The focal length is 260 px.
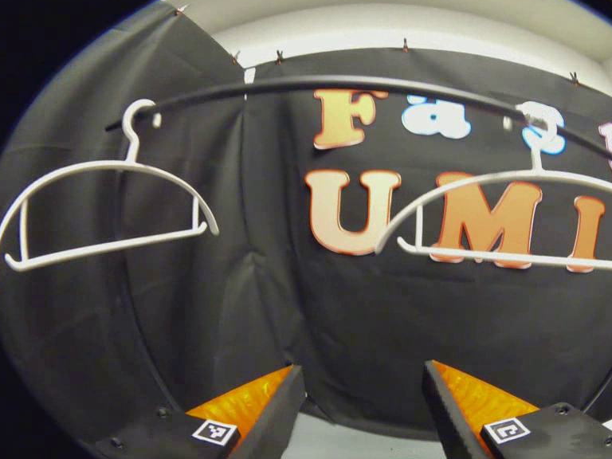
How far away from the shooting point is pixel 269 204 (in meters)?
0.97

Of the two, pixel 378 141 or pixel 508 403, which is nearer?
pixel 508 403

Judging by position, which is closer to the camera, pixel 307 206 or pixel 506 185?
pixel 506 185

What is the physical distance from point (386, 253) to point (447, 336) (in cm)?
40.7

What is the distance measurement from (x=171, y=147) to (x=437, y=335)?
110.4 centimetres

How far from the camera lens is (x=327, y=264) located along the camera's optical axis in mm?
890

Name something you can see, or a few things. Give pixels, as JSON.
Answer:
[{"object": "black rail", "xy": [331, 84]}]

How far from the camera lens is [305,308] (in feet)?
3.17

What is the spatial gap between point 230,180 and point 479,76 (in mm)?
1031

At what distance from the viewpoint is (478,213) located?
24.82 inches

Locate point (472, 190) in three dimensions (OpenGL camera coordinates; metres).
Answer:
(0.488, 0.148, -0.636)

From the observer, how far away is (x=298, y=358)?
983 mm

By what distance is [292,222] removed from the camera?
956 mm

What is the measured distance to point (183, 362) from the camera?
62.3 cm

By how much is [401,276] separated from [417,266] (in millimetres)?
66

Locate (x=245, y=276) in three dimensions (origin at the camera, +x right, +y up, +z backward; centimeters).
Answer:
(-23.1, -19.2, -91.2)

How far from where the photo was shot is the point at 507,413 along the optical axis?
0.05 m

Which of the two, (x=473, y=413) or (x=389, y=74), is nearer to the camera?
(x=473, y=413)
